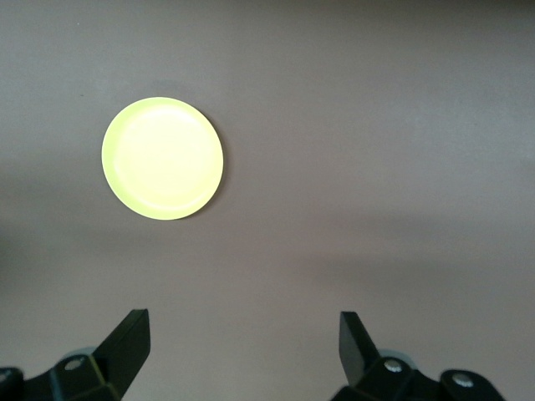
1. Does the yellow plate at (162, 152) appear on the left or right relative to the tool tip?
Left, as far as I can tell.
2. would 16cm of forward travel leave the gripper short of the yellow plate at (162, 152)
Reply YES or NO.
YES
